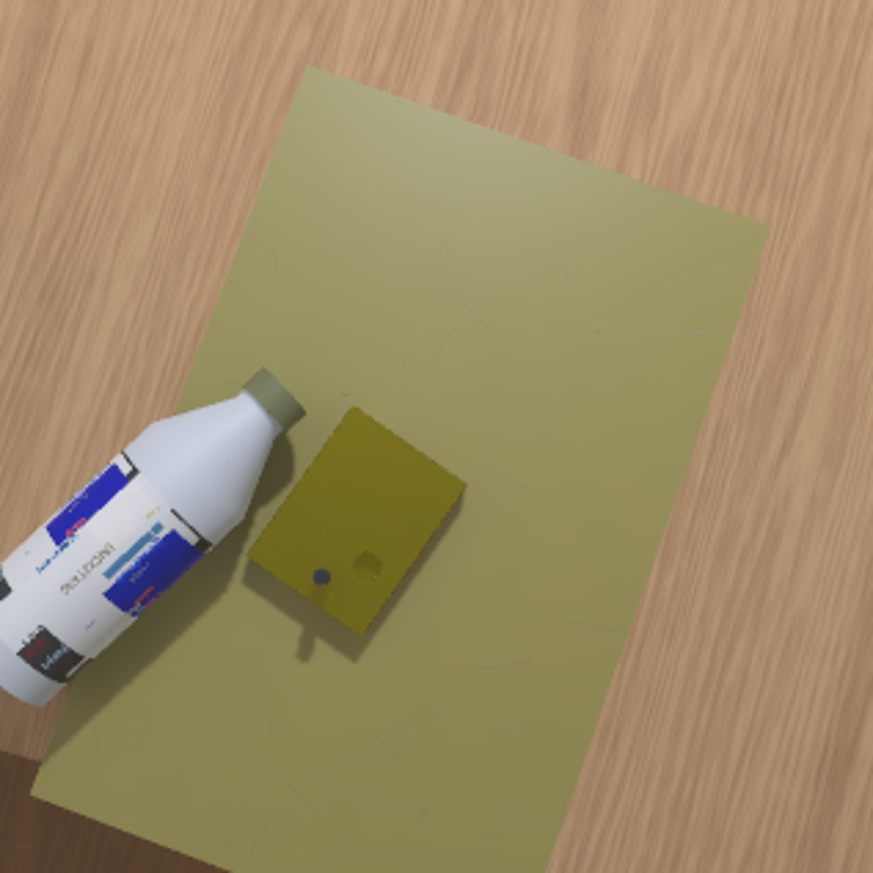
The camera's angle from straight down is 8°.
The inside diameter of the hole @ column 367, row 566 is 13 millimetres.
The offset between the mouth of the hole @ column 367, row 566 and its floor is 8 millimetres.
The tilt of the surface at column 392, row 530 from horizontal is 0°.
